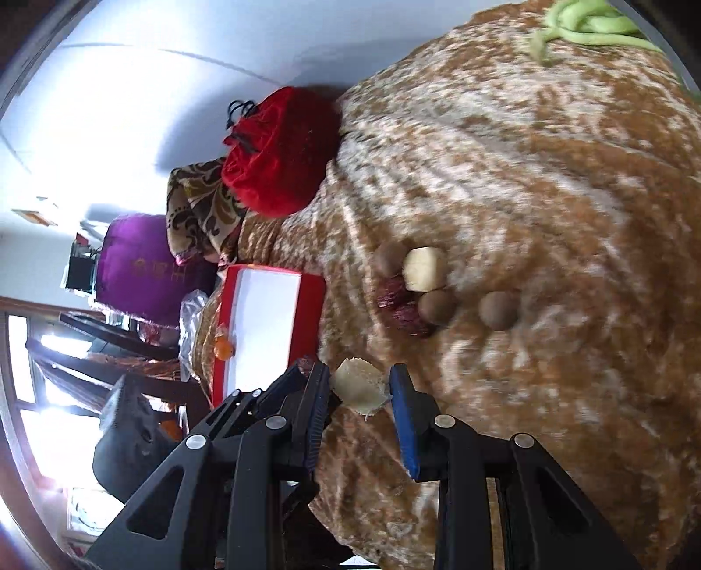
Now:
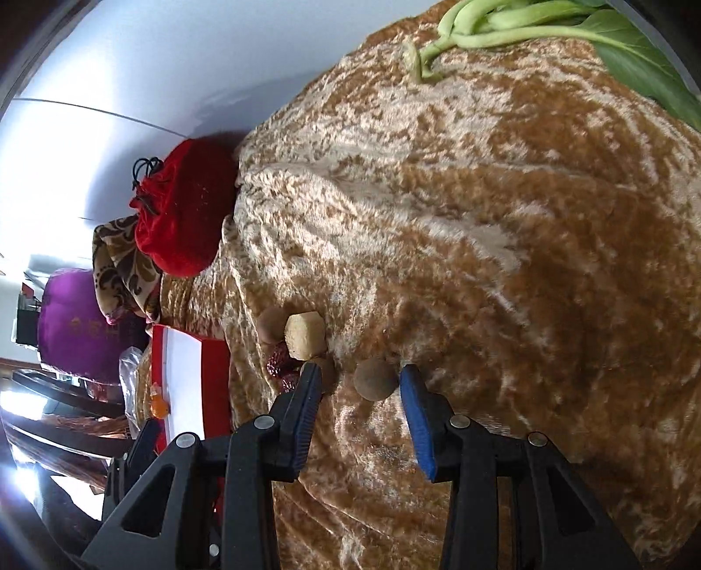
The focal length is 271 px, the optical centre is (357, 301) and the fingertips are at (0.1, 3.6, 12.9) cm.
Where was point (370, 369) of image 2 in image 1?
[493, 302]
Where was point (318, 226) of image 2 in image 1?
[444, 171]
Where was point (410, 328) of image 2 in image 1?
[534, 266]
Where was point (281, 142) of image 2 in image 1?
[394, 96]
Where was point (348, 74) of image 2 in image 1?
[460, 45]
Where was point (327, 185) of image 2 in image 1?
[461, 135]
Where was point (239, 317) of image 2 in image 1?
[344, 254]
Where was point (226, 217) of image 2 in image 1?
[330, 161]
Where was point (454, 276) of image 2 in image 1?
[573, 226]
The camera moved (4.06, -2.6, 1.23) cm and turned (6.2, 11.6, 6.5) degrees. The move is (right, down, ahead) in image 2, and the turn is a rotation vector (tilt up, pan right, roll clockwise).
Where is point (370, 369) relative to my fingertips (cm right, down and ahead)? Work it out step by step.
Same point in image 1: (493, 302)
Lens distortion: too large to triangulate
Depth by eye ≈ 13.1 cm
Right of the camera = (x - centre x) × depth / focal length = (370 - 357) × 13.1 / 271 = 0.6 cm
Down from the camera = (y - centre y) × depth / focal length = (369 - 301) × 13.1 / 271 = 3.3 cm
Offset = (right, down, depth) - fingertips = (0.6, 3.3, 13.1) - (0.1, 3.6, 12.9) = (0.5, -0.3, 0.2) cm
Between the fingers? yes
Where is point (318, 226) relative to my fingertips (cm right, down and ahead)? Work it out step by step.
Same point in image 1: (444, 171)
Lens distortion: too large to triangulate
Depth by eye ≈ 17.0 cm
Right of the camera ≈ -2.6 cm
Down from the camera ≈ -4.9 cm
Offset = (right, down, depth) - fingertips = (-2.6, -4.9, 17.0) - (0.1, 3.6, 12.9) = (-2.7, -8.5, 4.1) cm
Between the fingers? no
